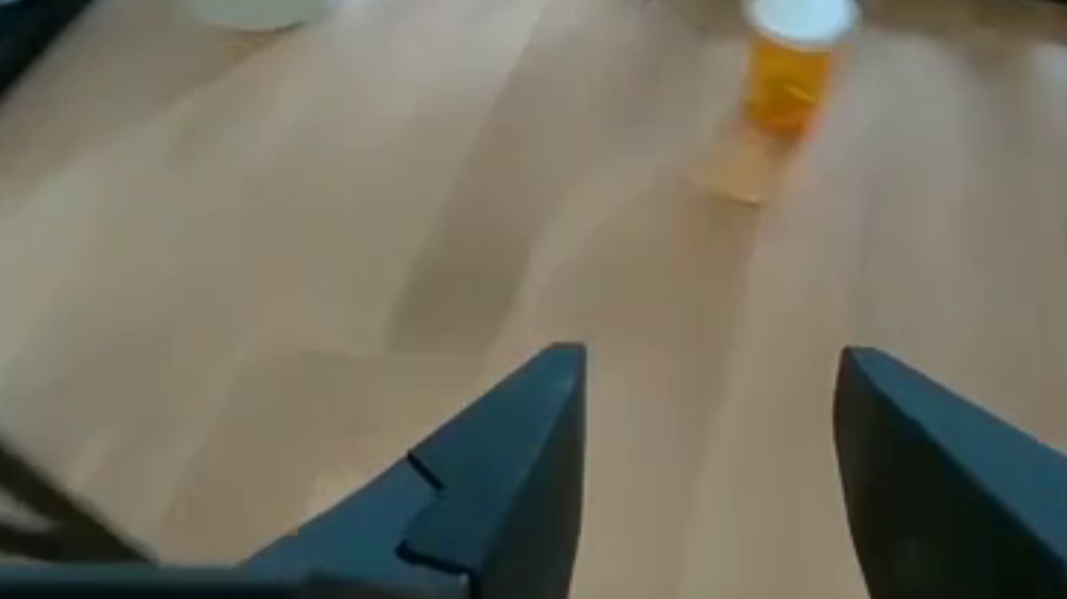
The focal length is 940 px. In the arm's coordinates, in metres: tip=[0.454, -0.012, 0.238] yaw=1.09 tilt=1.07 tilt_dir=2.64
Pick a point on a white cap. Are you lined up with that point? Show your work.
White cap: at (799, 7)
Where the gripper would land if it went straight down: below the picture
Offset right in the picture: about 0.073 m
Offset up in the picture: about 0.301 m
Picture right, in the arm's axes = (cos(yaw), sin(yaw)) = (cos(1.09), sin(1.09)) = (0.462, 0.887)
Picture up, in the arm's axes = (-sin(yaw), cos(yaw)) = (-0.887, 0.462)
Move = offset right * picture right + offset up * picture up = 0.073 * (0.462, 0.887) + 0.301 * (-0.887, 0.462) = (-0.233, 0.204) m
New position = tip + move = (0.454, -0.012) + (-0.233, 0.204) = (0.221, 0.192) m
Distance to move = sqrt((-0.233)^2 + 0.204^2) = 0.310 m
Lined up (within 0.02 m)? 0.310 >= 0.02, so no
